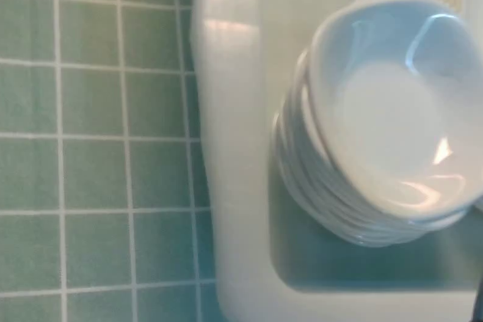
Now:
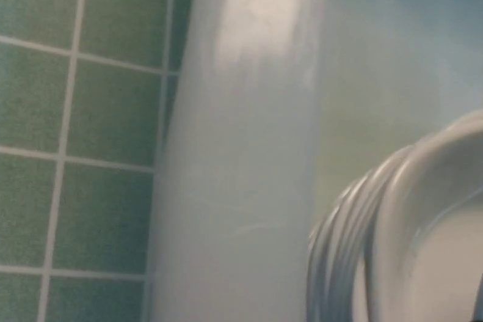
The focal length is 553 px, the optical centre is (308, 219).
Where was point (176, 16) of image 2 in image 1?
out of view
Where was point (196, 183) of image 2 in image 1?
[213, 29]
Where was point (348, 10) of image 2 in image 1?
out of view
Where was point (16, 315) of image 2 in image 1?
[113, 164]
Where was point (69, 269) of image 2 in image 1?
[140, 136]
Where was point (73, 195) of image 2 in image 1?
[135, 91]
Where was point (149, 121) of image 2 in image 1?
[175, 40]
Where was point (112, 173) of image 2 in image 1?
[156, 75]
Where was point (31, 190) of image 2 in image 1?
[109, 89]
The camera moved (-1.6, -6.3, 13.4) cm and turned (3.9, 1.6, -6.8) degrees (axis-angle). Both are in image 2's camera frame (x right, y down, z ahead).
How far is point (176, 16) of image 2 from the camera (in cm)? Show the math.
In image 1: out of view, so can't triangulate
Estimated depth: about 26.7 cm
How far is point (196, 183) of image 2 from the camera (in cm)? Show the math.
In image 1: (213, 29)
Lens distortion: small
With the camera's turn undone = (213, 29) rotated by (-3.9, -1.6, 6.8) degrees = (220, 59)
Disparity in y = 59 - 183 = -124 px
Pixels from centre = 59 - 219 = -160 px
Depth = (focal length * move down - pixels from centre * move ahead) / disparity = (553 * (-6.3) - (-160) * 13.4) / (-124) = (-3483.9 - (-2144)) / (-124) = -1339.9 / (-124) = 10.8 cm
